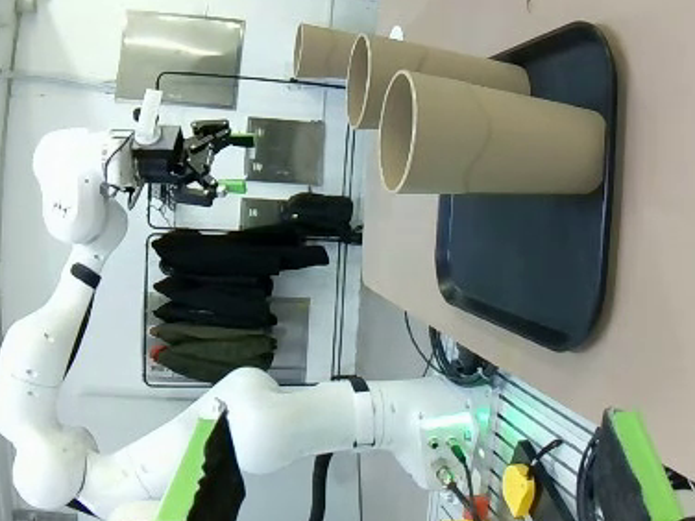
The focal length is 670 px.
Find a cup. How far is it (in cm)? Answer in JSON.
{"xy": [455, 137], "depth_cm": 43.2}
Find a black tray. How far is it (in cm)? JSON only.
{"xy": [520, 257], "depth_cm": 61.5}
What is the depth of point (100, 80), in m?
3.950
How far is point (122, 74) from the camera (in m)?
3.955
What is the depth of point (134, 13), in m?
3.962
